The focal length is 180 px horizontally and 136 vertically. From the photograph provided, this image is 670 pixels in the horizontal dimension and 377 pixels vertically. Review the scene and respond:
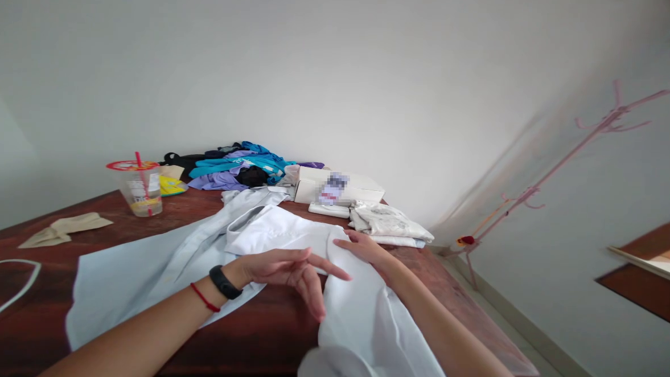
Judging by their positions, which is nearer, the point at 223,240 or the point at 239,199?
the point at 223,240

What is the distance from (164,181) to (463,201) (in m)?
1.780

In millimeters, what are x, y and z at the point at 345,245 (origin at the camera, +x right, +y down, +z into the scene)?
(23, 173, 408)

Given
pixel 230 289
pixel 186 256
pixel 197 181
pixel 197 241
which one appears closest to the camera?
pixel 230 289

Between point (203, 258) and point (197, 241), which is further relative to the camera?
point (197, 241)

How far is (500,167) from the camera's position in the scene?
1.262 m

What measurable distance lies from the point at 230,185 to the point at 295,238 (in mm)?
428

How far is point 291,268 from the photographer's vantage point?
0.893ft

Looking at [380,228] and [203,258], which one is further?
[380,228]

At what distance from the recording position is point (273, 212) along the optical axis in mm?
488

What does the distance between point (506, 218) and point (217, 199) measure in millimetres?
1692

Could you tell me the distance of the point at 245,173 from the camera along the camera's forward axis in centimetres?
64.8

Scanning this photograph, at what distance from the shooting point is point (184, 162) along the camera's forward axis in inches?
27.00

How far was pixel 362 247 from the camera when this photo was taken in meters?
0.395

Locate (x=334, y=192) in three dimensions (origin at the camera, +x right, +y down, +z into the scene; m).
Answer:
(-0.005, 0.018, 0.653)

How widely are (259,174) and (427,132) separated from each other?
1013mm

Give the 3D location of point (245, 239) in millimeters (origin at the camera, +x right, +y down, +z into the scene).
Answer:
(-200, 151, 376)

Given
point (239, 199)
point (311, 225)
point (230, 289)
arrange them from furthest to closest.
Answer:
point (239, 199), point (311, 225), point (230, 289)

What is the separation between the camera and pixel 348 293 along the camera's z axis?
1.074ft

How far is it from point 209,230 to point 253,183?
36.2cm

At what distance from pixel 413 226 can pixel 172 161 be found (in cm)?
97.9

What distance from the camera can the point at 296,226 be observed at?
1.556ft

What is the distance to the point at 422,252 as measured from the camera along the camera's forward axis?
0.551m
